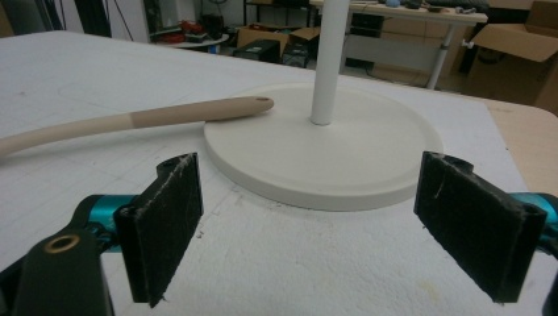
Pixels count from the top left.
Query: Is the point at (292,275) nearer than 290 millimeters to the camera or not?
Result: Yes
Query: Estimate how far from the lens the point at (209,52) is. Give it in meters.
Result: Approx. 2.726 meters
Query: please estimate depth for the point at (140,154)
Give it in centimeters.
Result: Approx. 22.5 centimeters
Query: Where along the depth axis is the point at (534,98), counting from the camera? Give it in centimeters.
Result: Approx. 159.7 centimeters
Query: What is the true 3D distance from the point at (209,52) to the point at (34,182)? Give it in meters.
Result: Approx. 2.777 meters
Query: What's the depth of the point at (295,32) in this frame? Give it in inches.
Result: Approx. 97.9 inches
